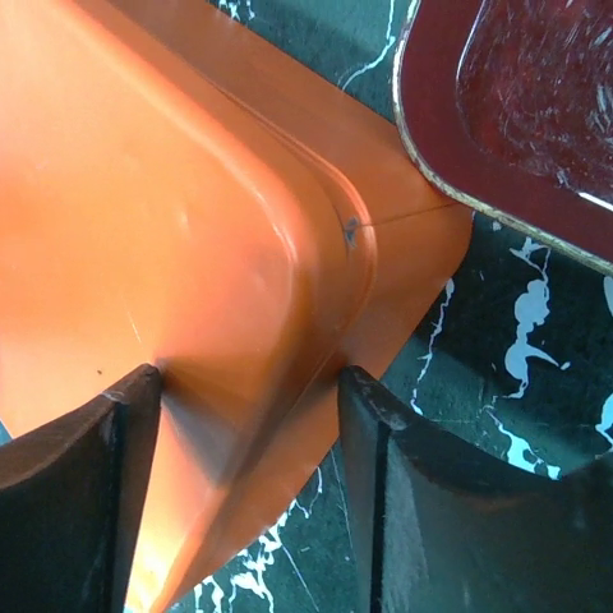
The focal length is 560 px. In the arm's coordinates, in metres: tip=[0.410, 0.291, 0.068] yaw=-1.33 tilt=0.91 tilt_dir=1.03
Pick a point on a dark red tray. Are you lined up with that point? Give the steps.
Dark red tray: pixel (608, 118)
Spot straight below the gripper: (247, 377)
Gap right in the image ≈ 0.068 m
Gap up in the image ≈ 0.066 m
Image right, in the arm's axes = (cos(yaw), sin(yaw)) = (cos(-1.33), sin(-1.33)) = (0.238, -0.971)
Image up, in the arm's axes = (-sin(yaw), cos(yaw)) = (0.971, 0.238)
Move = gap right × image right + gap up × image up = 0.068 × (0.238, -0.971) + 0.066 × (0.971, 0.238) = (0.080, -0.050) m
Goal = tip + move = (0.410, 0.291) + (0.080, -0.050) = (0.490, 0.241) m
Distance to move = √(0.080² + (-0.050)²) = 0.094 m
Lined up (within 0.02 m)? 0.094 ≥ 0.02, so no
